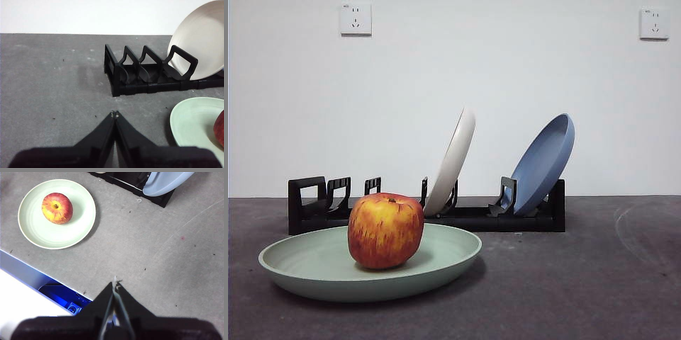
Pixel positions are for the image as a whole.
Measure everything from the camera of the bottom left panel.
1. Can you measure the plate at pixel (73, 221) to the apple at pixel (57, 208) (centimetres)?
6.1 centimetres.
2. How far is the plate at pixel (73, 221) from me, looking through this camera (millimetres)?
424 millimetres.
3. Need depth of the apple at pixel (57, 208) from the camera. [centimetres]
37.1 centimetres.
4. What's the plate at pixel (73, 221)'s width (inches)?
7.7 inches.
